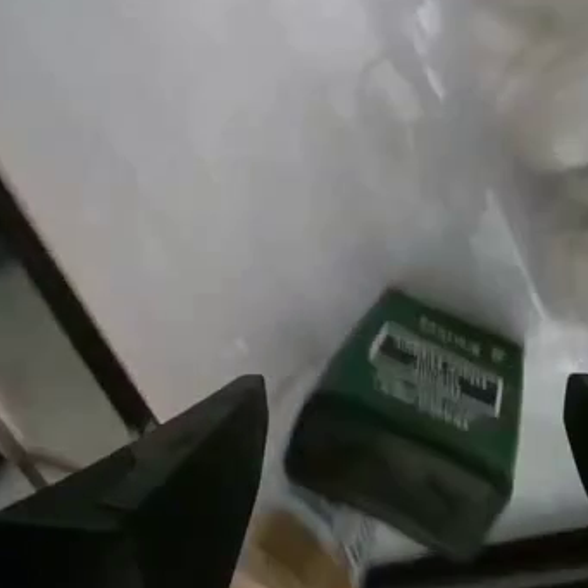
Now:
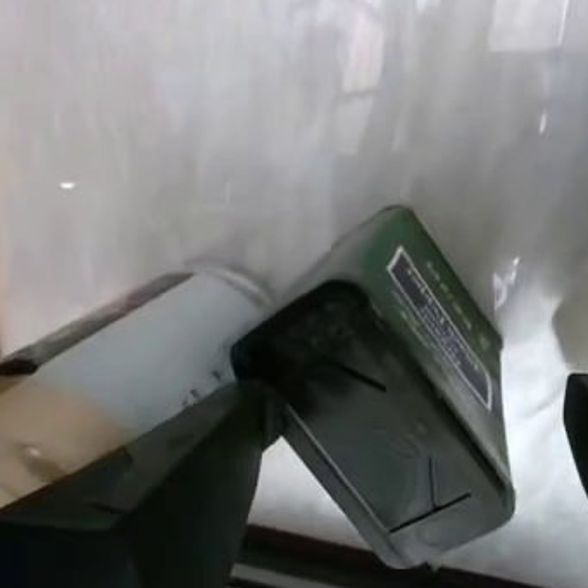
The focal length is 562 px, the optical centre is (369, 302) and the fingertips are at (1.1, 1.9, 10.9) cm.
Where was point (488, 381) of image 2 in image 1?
[500, 387]
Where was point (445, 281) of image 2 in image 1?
[444, 325]
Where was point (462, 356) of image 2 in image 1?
[466, 382]
